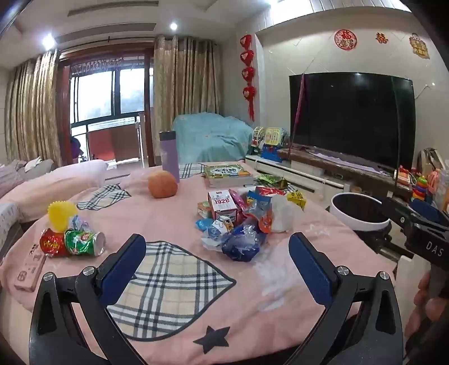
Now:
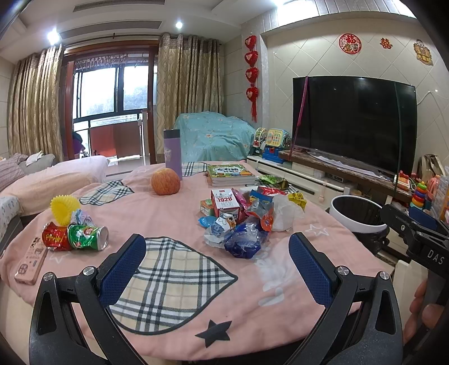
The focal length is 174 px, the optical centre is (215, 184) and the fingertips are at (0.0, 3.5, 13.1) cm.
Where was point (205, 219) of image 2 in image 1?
[202, 222]
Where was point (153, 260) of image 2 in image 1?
[150, 265]
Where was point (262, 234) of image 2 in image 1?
[260, 235]
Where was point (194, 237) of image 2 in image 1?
[192, 241]
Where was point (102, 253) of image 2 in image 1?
[99, 258]
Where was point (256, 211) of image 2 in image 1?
[254, 212]
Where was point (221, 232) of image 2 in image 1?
[219, 235]
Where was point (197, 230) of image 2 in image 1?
[194, 233]
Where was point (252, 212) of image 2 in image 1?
[249, 213]
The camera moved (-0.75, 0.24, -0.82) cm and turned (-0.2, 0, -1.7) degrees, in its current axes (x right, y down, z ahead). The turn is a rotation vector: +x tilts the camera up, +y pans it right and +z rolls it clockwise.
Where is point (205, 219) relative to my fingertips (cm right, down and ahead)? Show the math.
In image 1: (202, 222)
Lens distortion: small
Without the rotation = (202, 222) rotated by (0.2, 0, 1.7) degrees = (201, 221)
Shift in x = 201 − 205 = -4 px, too small to triangulate
Estimated depth ≈ 38.2 cm
Right of the camera ≈ -2.3 cm
Down from the camera ≈ 7.8 cm
Offset = (right, down, depth) − fingertips = (-2.3, 7.8, 38.2) − (0.0, 3.5, 13.1) = (-2.3, 4.3, 25.1) cm
Is that point where the fingertips would close? no
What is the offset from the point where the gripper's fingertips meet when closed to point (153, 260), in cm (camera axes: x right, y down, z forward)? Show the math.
In image 1: (150, 265)
Lens distortion: too large to triangulate
Estimated depth ≈ 26.9 cm
Right of the camera ≈ -11.0 cm
Down from the camera ≈ 13.2 cm
Offset = (right, down, depth) − fingertips = (-11.0, 13.2, 26.9) − (0.0, 3.5, 13.1) = (-11.0, 9.7, 13.8) cm
Is that point where the fingertips would close? no
